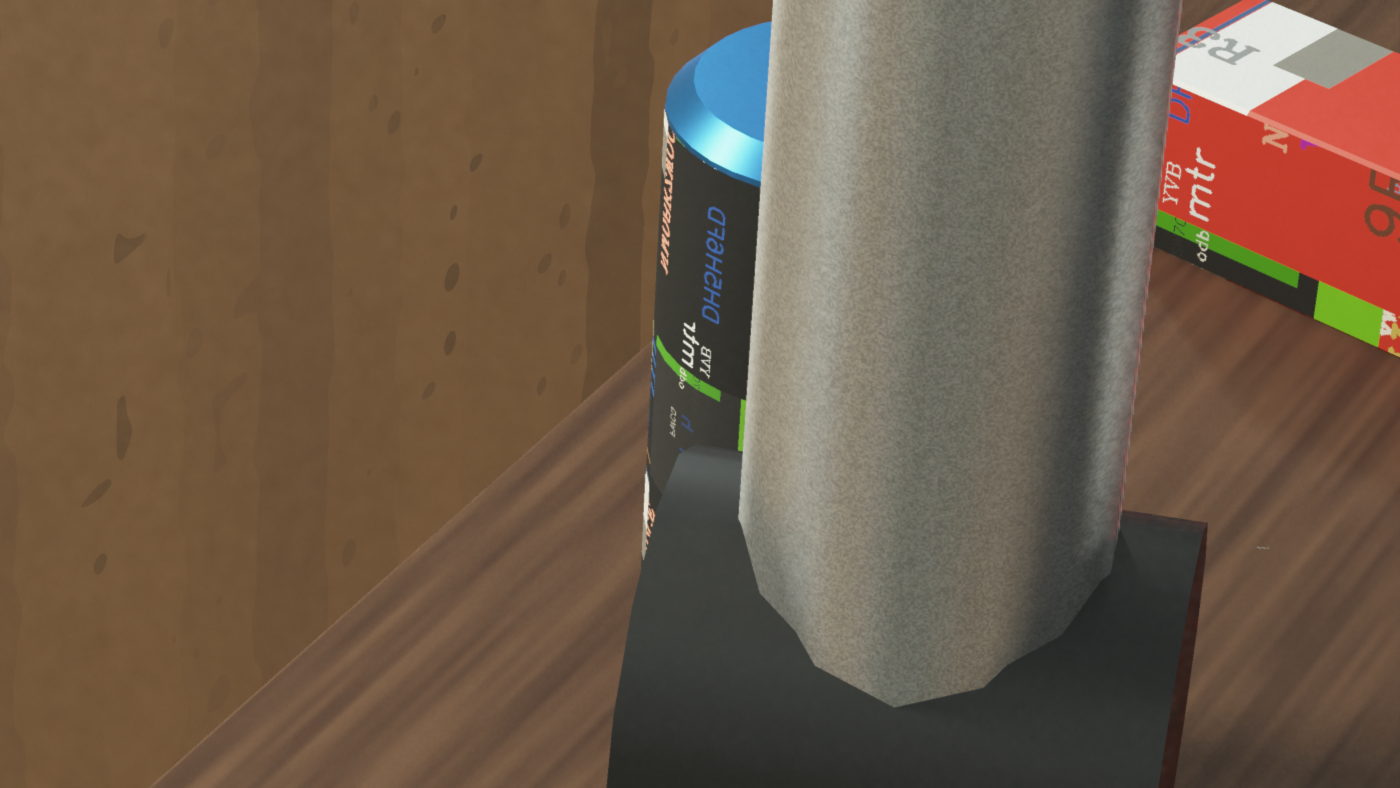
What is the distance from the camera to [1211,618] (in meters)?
0.800

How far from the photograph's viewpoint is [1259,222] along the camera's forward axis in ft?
2.913

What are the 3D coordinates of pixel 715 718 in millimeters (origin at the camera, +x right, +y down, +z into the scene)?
(2, 42, 584)

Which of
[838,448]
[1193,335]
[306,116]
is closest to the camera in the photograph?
[838,448]

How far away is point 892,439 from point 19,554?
2.405ft

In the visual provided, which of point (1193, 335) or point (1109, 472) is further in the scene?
point (1193, 335)

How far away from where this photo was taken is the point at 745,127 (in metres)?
0.664

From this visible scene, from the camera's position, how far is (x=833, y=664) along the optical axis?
0.582m

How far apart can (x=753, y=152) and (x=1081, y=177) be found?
0.403ft

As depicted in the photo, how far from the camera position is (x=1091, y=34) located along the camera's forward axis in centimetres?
53.4

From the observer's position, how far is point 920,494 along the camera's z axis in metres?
0.564

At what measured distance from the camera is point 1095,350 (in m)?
0.560

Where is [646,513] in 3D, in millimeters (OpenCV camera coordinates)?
(-8, 19, 713)

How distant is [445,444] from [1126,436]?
0.915 metres

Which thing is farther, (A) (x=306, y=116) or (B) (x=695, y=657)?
(A) (x=306, y=116)

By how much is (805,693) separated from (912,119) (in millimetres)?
85

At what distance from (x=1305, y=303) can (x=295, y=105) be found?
1.647ft

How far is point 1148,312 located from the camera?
0.888 metres

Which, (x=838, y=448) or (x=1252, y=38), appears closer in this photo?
(x=838, y=448)

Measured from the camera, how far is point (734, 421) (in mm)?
682

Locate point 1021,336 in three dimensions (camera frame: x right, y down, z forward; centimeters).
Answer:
(3.9, -0.7, 55.3)

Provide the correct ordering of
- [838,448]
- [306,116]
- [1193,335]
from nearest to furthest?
[838,448] < [1193,335] < [306,116]

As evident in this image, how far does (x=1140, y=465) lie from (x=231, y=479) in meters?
0.564
